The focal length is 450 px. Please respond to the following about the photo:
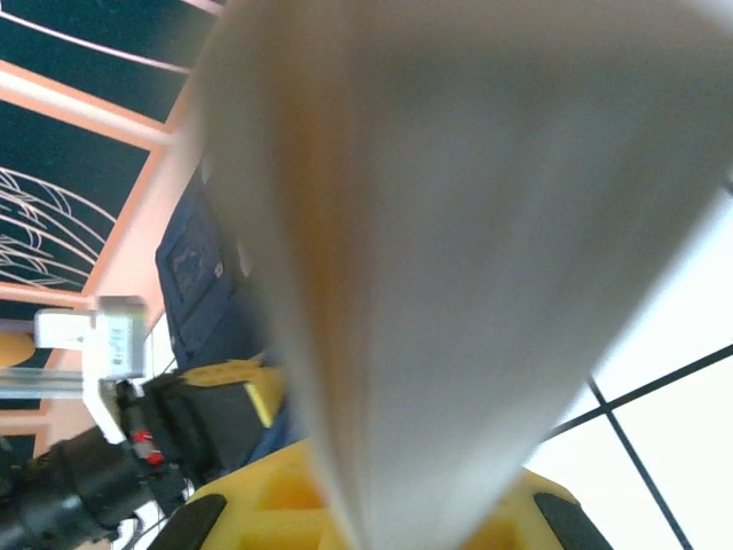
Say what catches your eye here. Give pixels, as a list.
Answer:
- backpack (202, 274)

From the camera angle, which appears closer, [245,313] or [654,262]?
[654,262]

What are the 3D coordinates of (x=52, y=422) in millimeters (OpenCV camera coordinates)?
(-582, 264, 830)

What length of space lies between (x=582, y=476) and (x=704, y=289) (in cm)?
10.7

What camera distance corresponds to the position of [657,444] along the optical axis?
0.673 feet

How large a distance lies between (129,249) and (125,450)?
46.9cm

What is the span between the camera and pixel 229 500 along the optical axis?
6.2 cm

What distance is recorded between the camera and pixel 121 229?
0.613 m

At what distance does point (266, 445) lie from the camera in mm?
296

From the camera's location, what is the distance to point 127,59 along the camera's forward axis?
440 millimetres

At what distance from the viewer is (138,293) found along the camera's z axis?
2.393 feet

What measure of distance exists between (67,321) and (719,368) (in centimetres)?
32.0

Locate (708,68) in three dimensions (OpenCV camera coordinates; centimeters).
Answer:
(15.6, -9.7, 20.5)

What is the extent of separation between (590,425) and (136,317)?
0.248 m

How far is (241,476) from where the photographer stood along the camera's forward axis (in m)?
0.068

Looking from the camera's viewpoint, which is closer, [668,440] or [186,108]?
[668,440]

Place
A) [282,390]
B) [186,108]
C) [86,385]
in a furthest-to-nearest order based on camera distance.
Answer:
1. [186,108]
2. [282,390]
3. [86,385]

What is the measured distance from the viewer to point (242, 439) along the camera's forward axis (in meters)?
0.282
